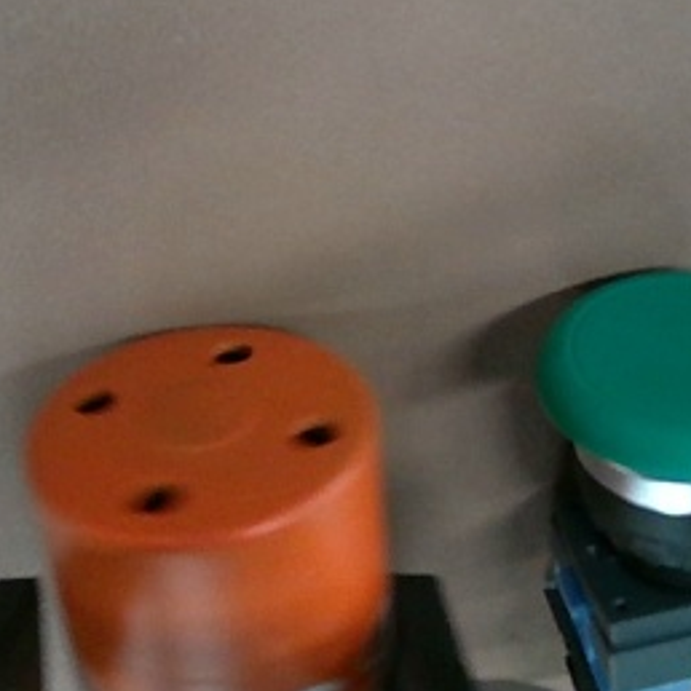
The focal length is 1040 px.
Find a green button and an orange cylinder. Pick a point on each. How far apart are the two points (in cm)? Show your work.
Green button: pixel (681, 373), depth ≈ 13.6 cm
Orange cylinder: pixel (204, 464), depth ≈ 12.5 cm
Offset in the image plane ≈ 6.3 cm
Depth offset = 13.6 − 12.5 = 1.1 cm
Straight-line distance = √(offset in the image plane² + depth offset²) = √(6.3² + 1.1²) = 6.4 cm
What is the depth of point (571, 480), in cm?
16.1
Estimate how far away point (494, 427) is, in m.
0.16
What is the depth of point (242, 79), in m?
0.13
